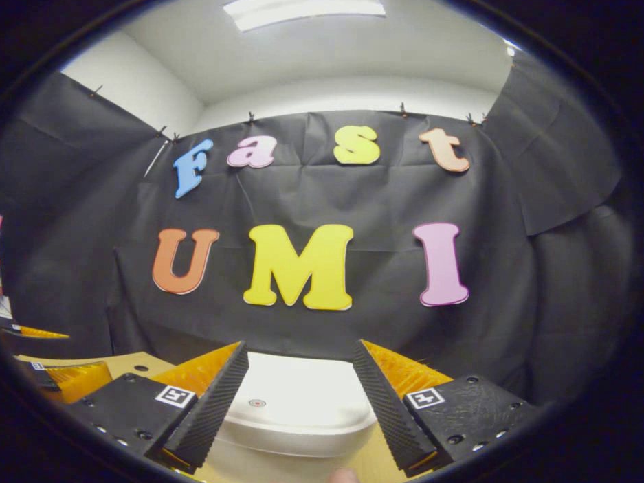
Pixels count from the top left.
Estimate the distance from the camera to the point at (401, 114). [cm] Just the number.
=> 87.2
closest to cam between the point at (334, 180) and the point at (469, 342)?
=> point at (469, 342)
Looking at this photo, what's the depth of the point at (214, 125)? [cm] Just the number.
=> 157.4
